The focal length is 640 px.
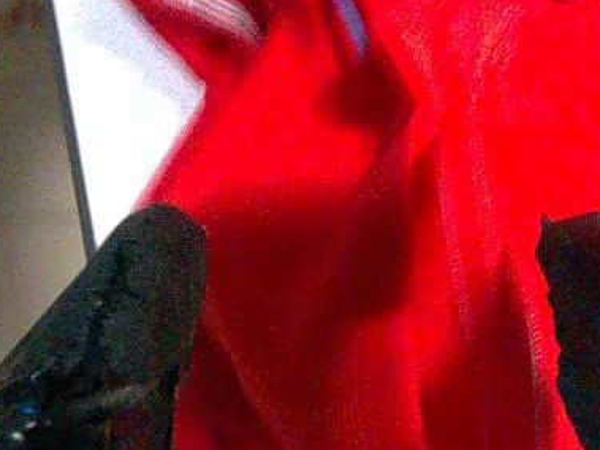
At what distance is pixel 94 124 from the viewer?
25.8cm

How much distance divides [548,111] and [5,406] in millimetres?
213

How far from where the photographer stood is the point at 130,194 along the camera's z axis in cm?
25.3

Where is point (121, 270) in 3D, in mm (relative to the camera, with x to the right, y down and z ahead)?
(-21, 5, 76)

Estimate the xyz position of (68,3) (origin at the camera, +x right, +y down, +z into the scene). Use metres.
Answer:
(-0.099, -0.095, 0.272)

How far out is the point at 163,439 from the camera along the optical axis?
0.254 ft

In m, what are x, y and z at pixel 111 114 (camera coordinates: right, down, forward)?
(-0.077, -0.045, 0.263)

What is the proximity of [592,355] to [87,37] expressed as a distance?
0.811ft

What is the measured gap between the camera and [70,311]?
6.9 centimetres

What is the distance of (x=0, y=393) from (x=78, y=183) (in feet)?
0.66

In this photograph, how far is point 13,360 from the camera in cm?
6.5

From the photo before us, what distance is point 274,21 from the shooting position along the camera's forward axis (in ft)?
0.82

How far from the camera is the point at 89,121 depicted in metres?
0.26

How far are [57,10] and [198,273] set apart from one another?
218 millimetres

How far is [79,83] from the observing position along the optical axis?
0.860 ft

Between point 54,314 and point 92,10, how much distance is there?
238 millimetres

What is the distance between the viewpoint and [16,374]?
6.3 centimetres
